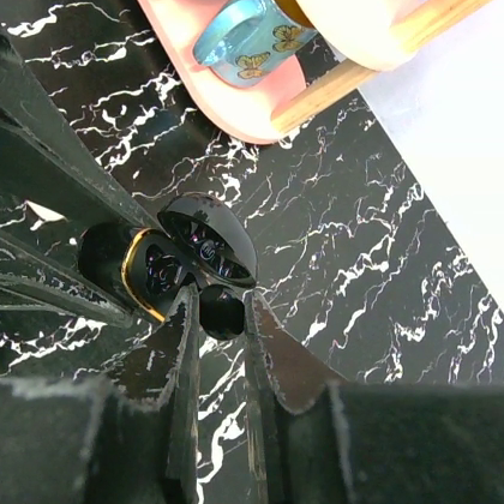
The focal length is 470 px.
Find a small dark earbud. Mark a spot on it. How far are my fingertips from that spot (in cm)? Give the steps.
Where the fingertips would meet: pixel (222, 300), depth ≈ 14.9 cm
Small dark earbud: pixel (221, 311), depth ≈ 14.0 cm
Forward = object depth - fingertip depth = 14.0 - 14.9 = -0.9 cm
Right of the fingertips ≈ 0.0 cm
Down from the fingertips ≈ 0.2 cm
Straight-line distance = sqrt(forward^2 + right^2 + down^2) = sqrt((-0.9)^2 + 0.0^2 + 0.2^2) = 0.9 cm
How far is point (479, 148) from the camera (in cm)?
66.1
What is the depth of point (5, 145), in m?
0.136
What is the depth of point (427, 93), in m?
0.661
